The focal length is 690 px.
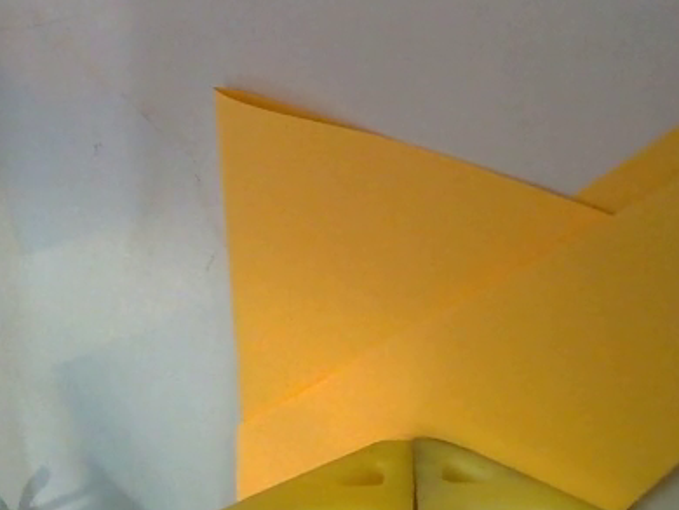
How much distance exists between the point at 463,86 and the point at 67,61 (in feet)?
0.342

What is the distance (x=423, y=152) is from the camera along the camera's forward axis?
0.248 feet

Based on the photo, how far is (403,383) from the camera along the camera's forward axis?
92 mm

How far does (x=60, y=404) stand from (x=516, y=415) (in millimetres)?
208

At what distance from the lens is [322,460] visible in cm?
11.4

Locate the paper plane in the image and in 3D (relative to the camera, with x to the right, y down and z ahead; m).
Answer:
(551, 317), at (0.022, 0.006, 0.069)

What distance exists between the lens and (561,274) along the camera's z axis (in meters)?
0.066

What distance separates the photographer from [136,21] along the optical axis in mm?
116

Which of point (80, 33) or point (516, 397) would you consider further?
point (80, 33)

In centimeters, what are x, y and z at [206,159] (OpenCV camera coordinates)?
(-2.1, -1.6, 11.4)

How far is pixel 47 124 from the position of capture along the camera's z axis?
0.165 meters

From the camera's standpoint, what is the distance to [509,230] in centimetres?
7.0

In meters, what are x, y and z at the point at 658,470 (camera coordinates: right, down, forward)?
(0.032, 0.021, 0.065)

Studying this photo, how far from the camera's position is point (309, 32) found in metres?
0.084

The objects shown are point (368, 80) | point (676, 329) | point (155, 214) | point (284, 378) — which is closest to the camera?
point (676, 329)

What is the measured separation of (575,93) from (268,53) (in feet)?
0.151

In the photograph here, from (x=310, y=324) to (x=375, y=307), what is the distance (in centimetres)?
1.6
